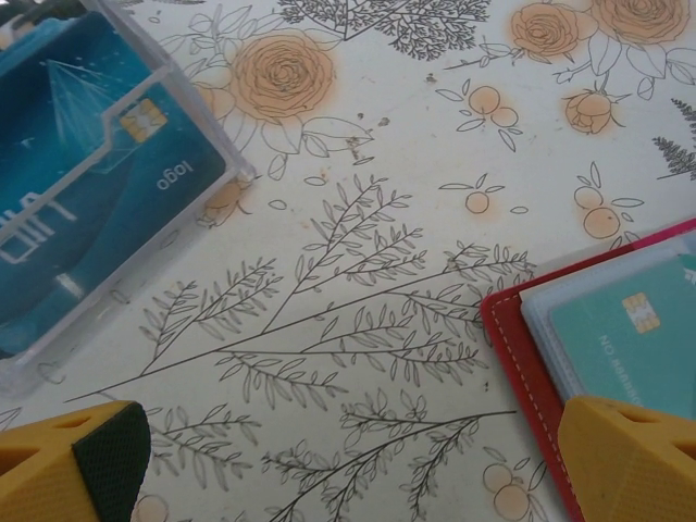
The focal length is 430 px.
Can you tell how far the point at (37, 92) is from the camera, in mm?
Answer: 110
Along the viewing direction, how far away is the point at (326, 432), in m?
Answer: 0.130
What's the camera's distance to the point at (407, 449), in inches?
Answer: 5.1
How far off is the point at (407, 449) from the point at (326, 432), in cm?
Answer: 2.5
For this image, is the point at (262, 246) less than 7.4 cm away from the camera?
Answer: no
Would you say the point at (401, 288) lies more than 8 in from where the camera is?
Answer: no
